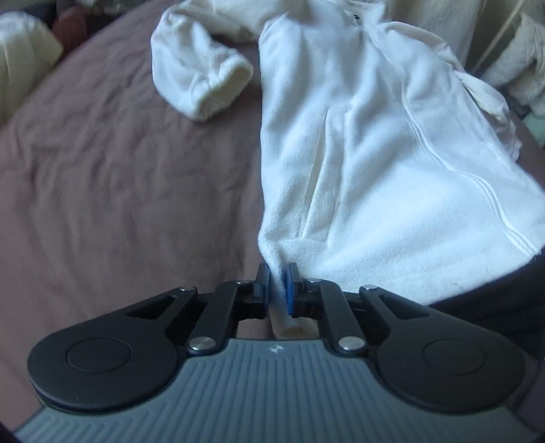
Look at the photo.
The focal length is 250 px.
- Judge whether the point at (x=88, y=124) lies more than 20 inches away from the camera. (Y/N)
- N
- Judge whether the point at (x=90, y=125) lies more than 3.5 inches away from the camera. (Y/N)
- Y
- Judge whether the point at (x=162, y=195) lies more than 20 inches away from the camera. (Y/N)
- N
- Judge whether the point at (x=299, y=407) lies more than 4 inches away from the camera. (Y/N)
- N
